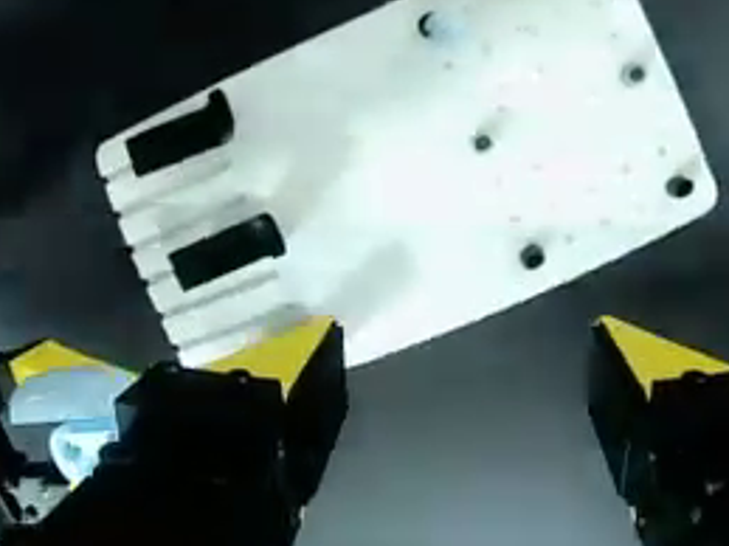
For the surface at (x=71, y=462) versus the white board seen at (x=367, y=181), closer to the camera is the surface at (x=71, y=462).
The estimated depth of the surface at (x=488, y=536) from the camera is 0.333m.
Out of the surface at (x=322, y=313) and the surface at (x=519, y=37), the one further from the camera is the surface at (x=322, y=313).
